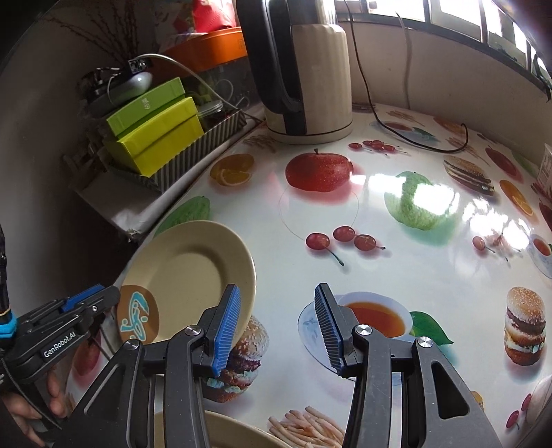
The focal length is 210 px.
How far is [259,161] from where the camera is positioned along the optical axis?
0.919 ft

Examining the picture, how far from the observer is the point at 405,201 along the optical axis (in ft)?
0.626

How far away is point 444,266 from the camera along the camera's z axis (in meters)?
0.140

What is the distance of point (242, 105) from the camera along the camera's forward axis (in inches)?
16.97

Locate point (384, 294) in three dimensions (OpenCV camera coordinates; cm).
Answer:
(8.3, 4.6, 14.2)

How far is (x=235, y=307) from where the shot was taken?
0.106 m

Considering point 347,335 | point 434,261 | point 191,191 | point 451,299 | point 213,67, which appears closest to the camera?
point 347,335

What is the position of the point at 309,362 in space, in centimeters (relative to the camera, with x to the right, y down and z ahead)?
(2.3, 8.8, 12.6)

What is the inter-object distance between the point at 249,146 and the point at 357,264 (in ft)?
0.815

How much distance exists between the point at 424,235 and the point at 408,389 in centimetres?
15.3

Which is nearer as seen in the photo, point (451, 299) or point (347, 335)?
point (347, 335)

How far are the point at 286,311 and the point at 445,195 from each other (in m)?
0.217

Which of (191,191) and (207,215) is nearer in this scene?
(207,215)

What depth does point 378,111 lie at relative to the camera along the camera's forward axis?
339mm

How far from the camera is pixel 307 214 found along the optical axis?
0.206m

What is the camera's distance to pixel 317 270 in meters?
0.168

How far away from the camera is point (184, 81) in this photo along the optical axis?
0.319m

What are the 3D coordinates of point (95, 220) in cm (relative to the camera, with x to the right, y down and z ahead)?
(-76.6, -6.0, 65.8)

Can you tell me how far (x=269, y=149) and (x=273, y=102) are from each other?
9.8 centimetres

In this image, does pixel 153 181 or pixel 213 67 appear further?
pixel 213 67

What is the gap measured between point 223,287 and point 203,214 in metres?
0.106

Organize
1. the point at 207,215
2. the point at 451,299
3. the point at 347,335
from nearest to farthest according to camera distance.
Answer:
the point at 347,335 → the point at 451,299 → the point at 207,215

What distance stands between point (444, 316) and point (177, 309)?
22.0 centimetres
